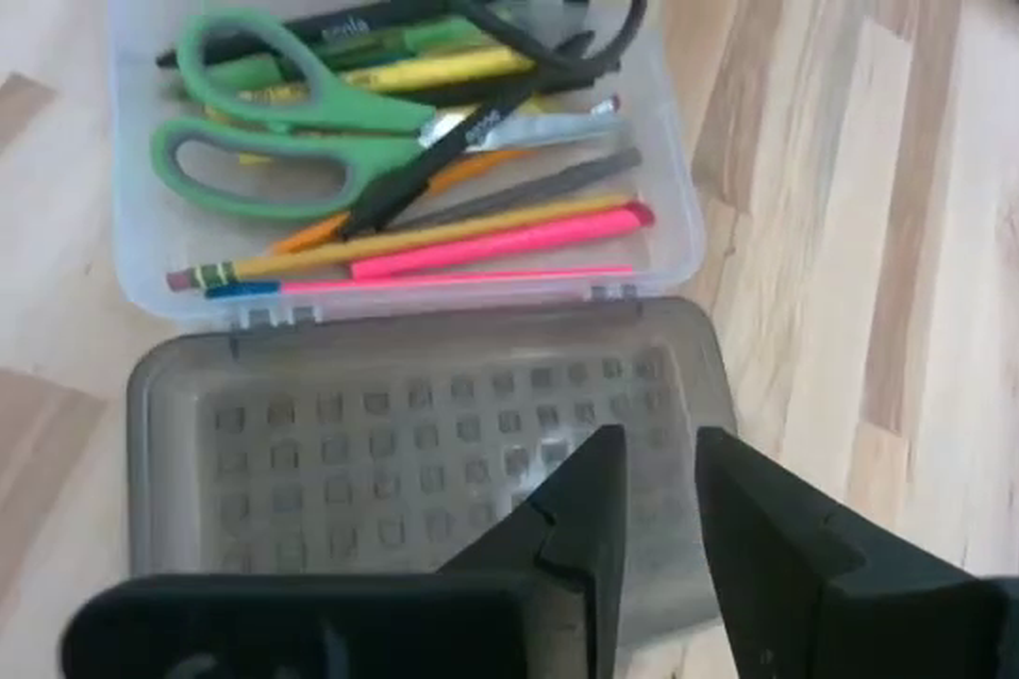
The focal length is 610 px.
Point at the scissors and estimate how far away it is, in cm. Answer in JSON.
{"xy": [395, 125], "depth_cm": 25.2}
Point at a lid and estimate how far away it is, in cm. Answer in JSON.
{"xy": [344, 442], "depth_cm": 23.4}
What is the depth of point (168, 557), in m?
0.210
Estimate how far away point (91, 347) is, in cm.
21.5
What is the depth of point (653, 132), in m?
0.322
